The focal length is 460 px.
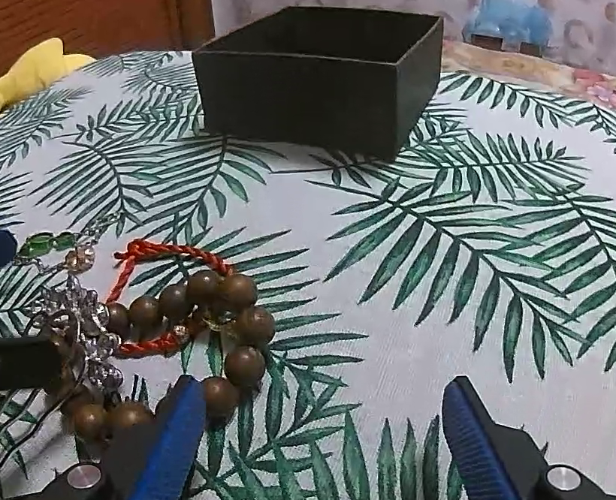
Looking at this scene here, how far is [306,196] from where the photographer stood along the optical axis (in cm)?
23.1

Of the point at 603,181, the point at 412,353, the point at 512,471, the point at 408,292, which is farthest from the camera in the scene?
the point at 603,181

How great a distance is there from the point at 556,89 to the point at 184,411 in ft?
4.227

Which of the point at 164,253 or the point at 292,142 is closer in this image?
the point at 164,253

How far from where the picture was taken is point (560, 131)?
275 mm

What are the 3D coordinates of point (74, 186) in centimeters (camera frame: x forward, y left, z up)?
(26.3, 14.6, 4.1)

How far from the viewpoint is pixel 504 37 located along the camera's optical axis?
5.514 feet

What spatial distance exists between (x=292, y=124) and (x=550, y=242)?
156 mm

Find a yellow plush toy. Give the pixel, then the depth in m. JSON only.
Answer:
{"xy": [25, 84], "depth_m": 0.644}

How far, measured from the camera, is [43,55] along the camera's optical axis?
66.3 cm

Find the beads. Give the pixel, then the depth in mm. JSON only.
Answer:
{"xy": [206, 320], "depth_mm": 168}

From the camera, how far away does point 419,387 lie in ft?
0.480

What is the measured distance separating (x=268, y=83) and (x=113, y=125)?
147 mm

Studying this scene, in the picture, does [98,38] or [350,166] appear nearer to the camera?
[350,166]

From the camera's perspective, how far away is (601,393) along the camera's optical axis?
13.4 cm

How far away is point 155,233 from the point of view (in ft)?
0.720

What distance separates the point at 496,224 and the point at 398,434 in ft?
0.381

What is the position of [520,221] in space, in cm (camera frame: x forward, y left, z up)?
(20.6, -10.2, 1.5)

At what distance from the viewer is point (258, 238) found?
21.0cm
